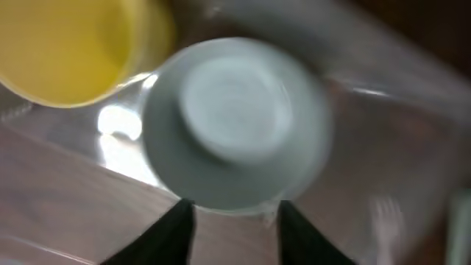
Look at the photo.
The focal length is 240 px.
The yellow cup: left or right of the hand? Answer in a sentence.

Pretty sure it's left.

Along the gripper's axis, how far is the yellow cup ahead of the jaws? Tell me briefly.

2.6 inches in the pointing direction.

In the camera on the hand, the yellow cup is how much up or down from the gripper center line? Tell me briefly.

Looks like 2.3 inches up.

